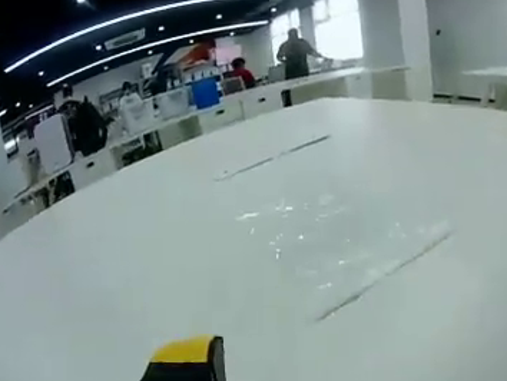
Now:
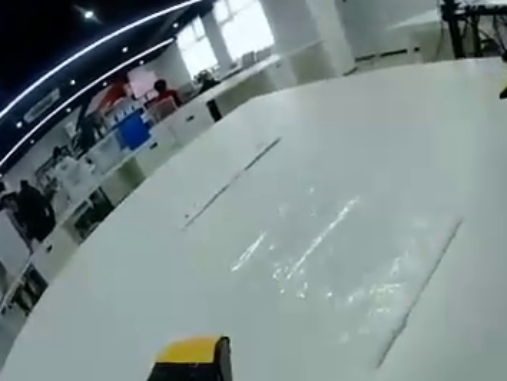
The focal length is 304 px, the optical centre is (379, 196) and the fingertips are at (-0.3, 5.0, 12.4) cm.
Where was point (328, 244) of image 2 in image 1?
[329, 222]
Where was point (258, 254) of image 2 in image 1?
[269, 215]
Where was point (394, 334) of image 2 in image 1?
[346, 300]
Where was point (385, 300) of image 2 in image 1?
[353, 273]
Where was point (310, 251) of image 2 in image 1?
[312, 224]
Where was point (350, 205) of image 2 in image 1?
[362, 199]
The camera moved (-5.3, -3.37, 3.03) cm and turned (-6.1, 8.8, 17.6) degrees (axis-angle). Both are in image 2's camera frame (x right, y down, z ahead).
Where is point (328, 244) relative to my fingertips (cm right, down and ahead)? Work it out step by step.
Match in image 1: (329, 222)
Lens distortion: small
Without the rotation = (329, 222) rotated by (6.1, -8.8, -17.6) degrees = (286, 212)
Disparity in x = 286 - 328 = -42 px
Pixels from centre = 286 - 379 = -93 px
Depth = (focal length * move right - pixels from centre * move ahead) / disparity = (304 * (-5.3) - (-93) * 3.03) / (-42) = (-1611.2 - (-281.79)) / (-42) = -1329.41 / (-42) = 31.7 cm
Right of the camera = (x - centre x) * depth / focal length = (328 - 379) * 31.7 / 304 = -5.3 cm
Down from the camera = (y - centre y) * depth / focal length = (244 - 196) * 31.7 / 304 = 5.0 cm
Offset = (right, down, depth) - fingertips = (-5.3, 5.0, 31.7) - (-0.3, 5.0, 12.4) = (-5.0, 0.0, 19.3) cm
Between the fingers? no
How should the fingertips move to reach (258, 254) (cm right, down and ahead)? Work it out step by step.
Match in image 1: (269, 215)
Lens distortion: too large to triangulate
Depth: about 34.5 cm
Right of the camera: about -14.7 cm
Down from the camera: about 7.0 cm
Offset = (right, down, depth) - fingertips = (-14.7, 7.0, 34.5) - (-0.3, 5.0, 12.4) = (-14.4, 2.0, 22.1) cm
Between the fingers? no
